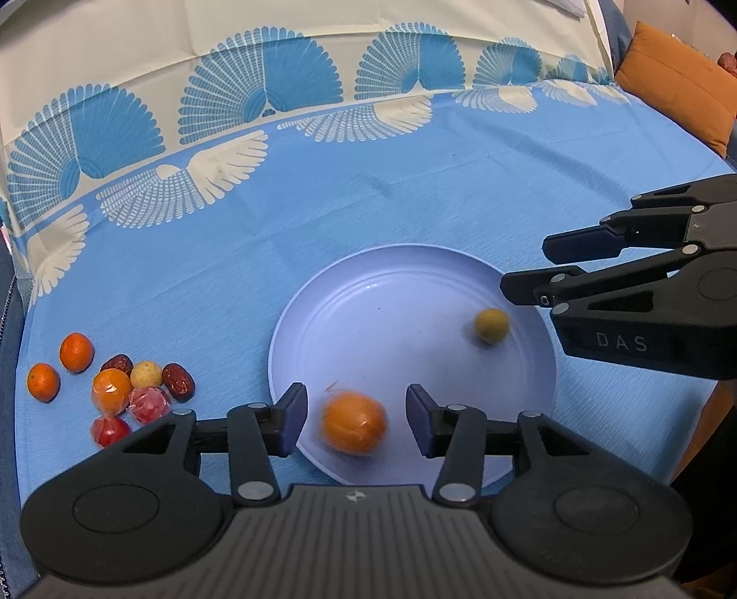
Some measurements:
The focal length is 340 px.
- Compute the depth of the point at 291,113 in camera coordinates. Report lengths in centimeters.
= 49.2
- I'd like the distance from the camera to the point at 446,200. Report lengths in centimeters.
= 36.4
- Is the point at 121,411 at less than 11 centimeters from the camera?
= No
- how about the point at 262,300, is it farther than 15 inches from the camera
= No
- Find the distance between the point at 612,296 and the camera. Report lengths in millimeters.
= 93
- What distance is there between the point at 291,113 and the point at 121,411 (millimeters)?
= 493
